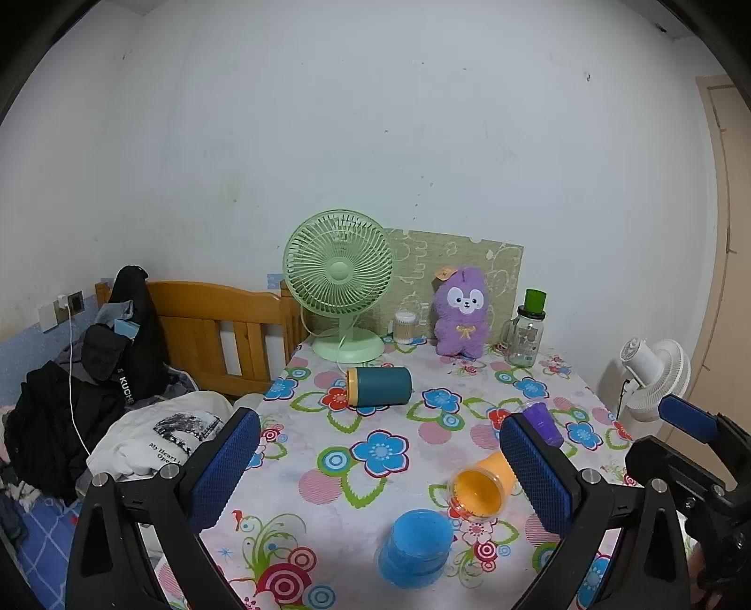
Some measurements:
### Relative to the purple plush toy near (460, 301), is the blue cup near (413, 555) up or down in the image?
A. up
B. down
B.

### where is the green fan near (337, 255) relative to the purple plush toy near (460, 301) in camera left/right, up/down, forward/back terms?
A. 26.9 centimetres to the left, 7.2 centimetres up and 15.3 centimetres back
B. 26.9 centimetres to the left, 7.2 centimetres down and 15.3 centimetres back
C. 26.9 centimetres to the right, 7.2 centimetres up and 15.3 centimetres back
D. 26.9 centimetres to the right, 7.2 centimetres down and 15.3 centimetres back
A.

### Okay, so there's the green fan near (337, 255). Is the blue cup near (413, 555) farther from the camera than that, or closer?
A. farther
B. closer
B.

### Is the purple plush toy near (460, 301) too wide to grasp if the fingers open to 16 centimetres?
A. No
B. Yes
A.

